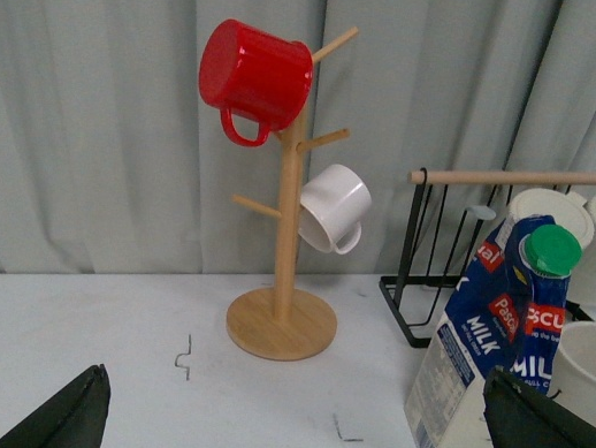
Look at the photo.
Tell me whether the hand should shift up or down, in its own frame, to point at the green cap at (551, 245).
down
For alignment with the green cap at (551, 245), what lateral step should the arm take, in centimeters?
17.0 to the right
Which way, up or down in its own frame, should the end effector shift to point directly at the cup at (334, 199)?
down
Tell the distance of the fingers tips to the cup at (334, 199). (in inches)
14.6
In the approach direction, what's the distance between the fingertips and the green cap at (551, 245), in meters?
0.161
